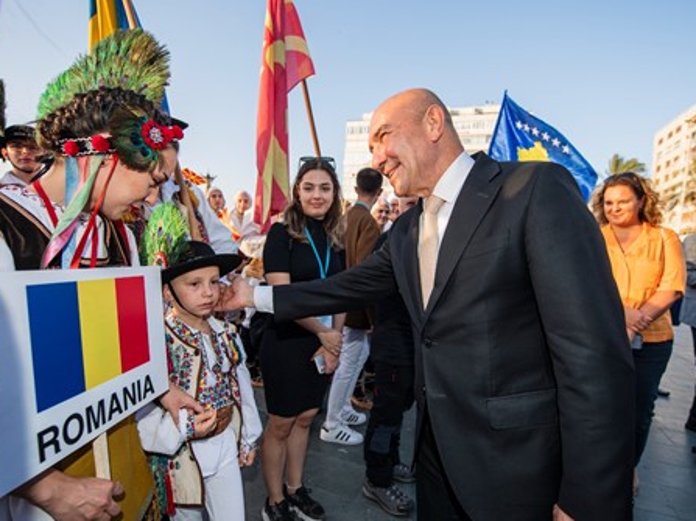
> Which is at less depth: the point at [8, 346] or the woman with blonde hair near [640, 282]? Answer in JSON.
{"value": "point at [8, 346]"}
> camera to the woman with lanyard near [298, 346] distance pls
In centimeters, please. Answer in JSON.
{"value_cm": 200.7}
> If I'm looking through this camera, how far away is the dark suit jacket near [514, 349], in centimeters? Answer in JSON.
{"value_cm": 123.6}
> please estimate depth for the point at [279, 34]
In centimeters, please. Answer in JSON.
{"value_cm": 333.6}
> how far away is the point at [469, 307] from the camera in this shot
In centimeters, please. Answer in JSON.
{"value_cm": 124.2}
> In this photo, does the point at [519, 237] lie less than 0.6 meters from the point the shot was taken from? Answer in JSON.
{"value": false}
